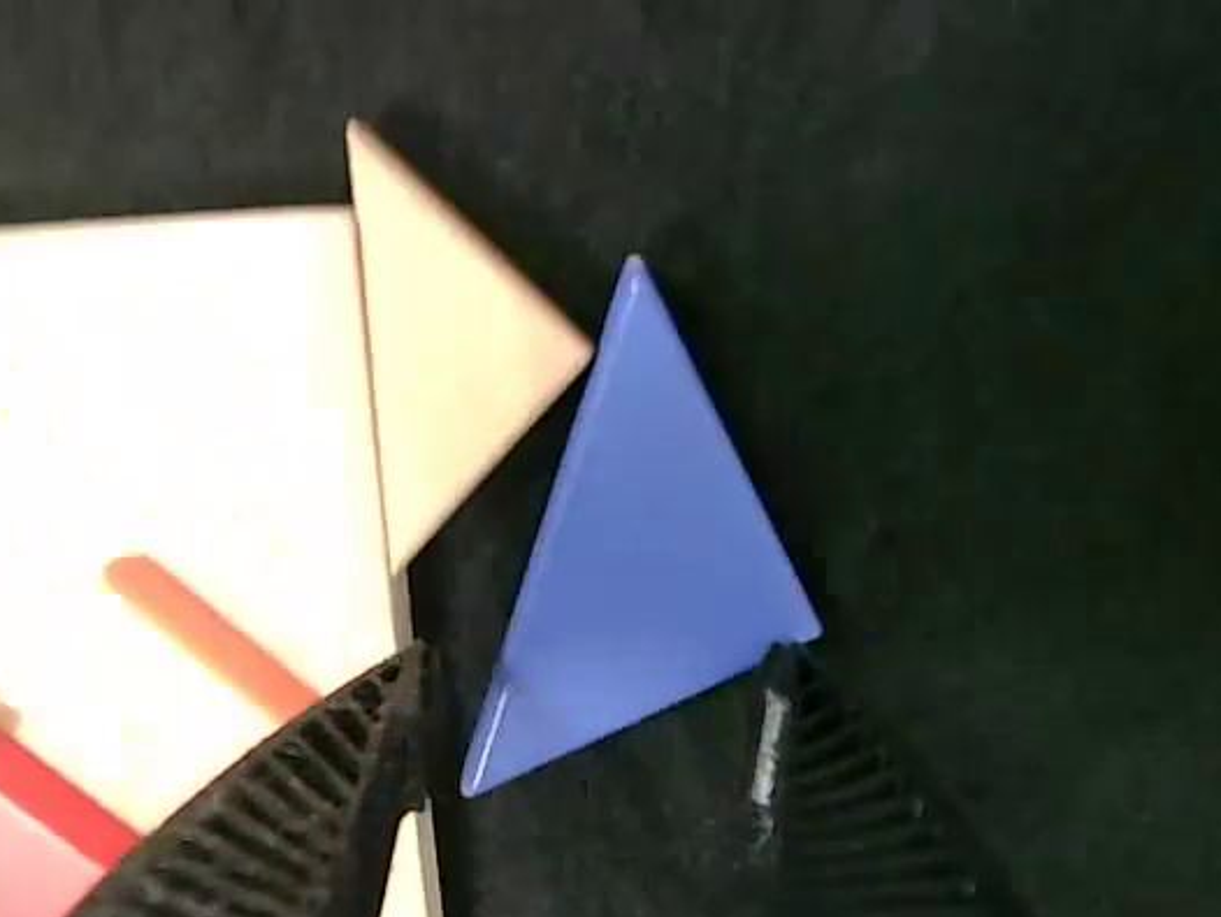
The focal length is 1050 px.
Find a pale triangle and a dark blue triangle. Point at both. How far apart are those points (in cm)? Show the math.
Pale triangle: at (474, 354), depth ≈ 11.8 cm
Dark blue triangle: at (660, 586), depth ≈ 12.4 cm
Offset in the image plane ≈ 3.4 cm
Depth offset = 12.4 − 11.8 = 0.6 cm
Total distance = √(offset in the image plane² + depth offset²) = √(3.4² + 0.6²) = 3.5 cm
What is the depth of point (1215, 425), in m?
0.117
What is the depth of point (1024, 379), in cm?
11.8
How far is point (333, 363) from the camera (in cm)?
12.1
